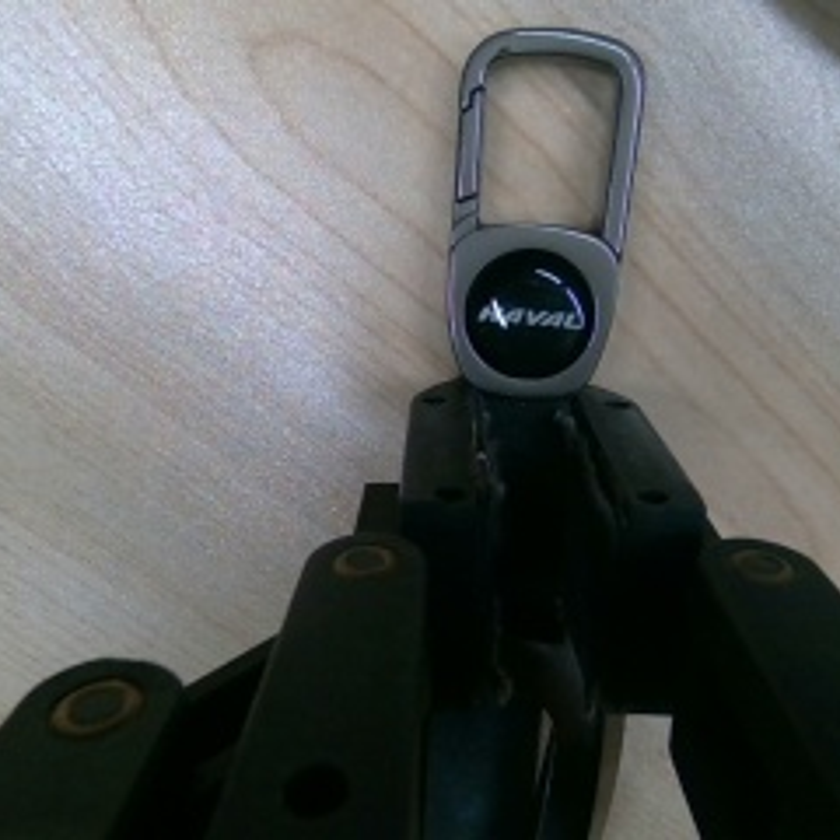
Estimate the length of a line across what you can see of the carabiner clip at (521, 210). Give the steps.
True size ~ 2.2 cm
Endpoints: (454, 205), (624, 219)
Apparent size = sqrt((624 - 454)**2 + (219 - 205)**2) = 171 px
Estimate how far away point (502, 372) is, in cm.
8.3
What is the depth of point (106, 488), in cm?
11.0
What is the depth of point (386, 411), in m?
0.106
